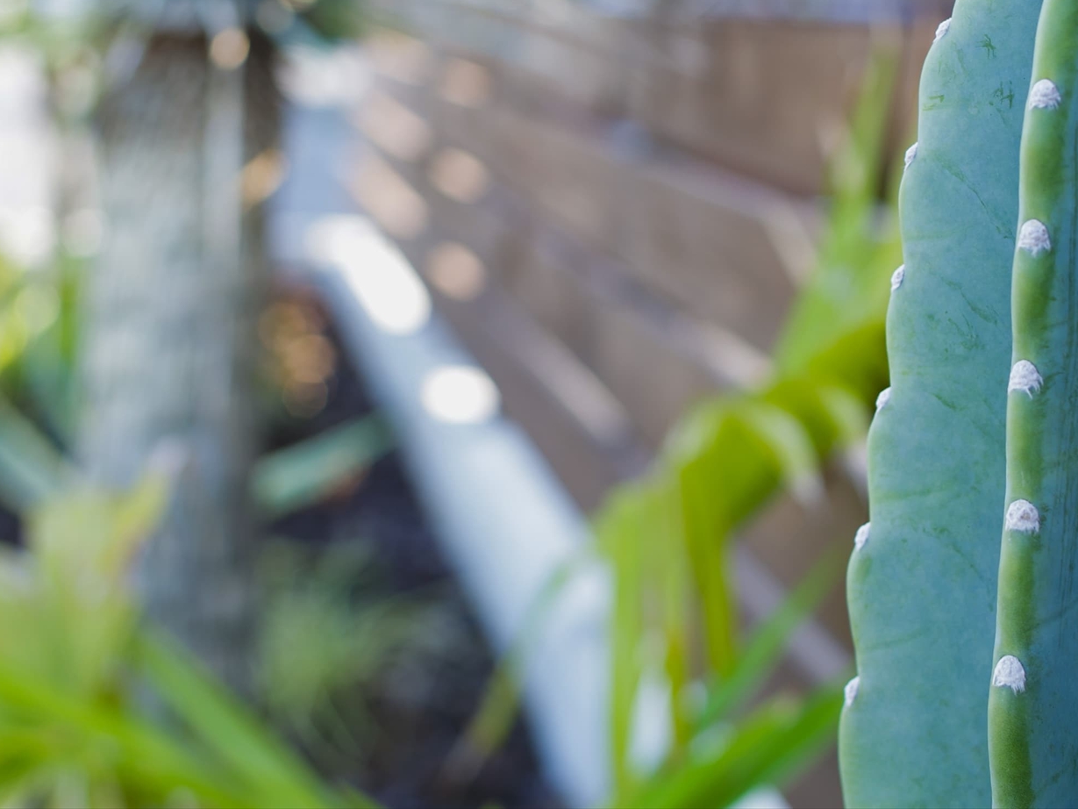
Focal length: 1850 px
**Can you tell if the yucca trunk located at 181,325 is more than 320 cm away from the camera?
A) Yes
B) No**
B) No

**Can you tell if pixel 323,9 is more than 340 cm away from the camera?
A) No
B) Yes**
A) No

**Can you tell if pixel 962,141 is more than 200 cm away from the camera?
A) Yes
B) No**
B) No

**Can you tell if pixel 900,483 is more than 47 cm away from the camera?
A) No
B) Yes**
B) Yes

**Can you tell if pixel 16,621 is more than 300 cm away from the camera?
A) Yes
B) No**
B) No

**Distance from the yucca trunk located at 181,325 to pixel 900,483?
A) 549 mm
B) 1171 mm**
B) 1171 mm

